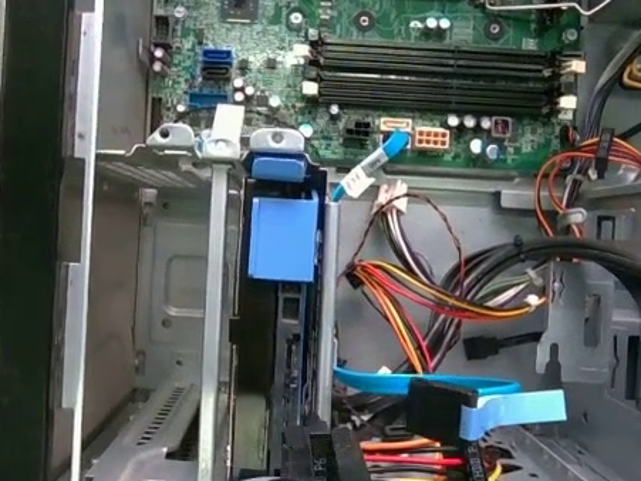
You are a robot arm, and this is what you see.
<question>the camera and the surface at (225, 478) more than 8 cm apart?</question>
<answer>yes</answer>
<question>In three-dimensional space, how far apart are the disk at (289, 350) and the surface at (83, 97)?</question>
<answer>They're about 10.3 cm apart.</answer>
<question>The disk at (289, 350) and the surface at (614, 444): which is further from the camera?</question>
<answer>The surface at (614, 444), by depth.</answer>
<question>Say which is nearer to the lens: the surface at (196, 141) or the surface at (596, 458).</question>
<answer>Looks like the surface at (196, 141).</answer>
<question>Compute the depth of the surface at (246, 308) in camera coordinates.</question>
<answer>The surface at (246, 308) sits about 18.4 cm away.</answer>
<question>Is it the case that the surface at (371, 46) lies farther from the camera than the surface at (83, 97)?</question>
<answer>yes</answer>
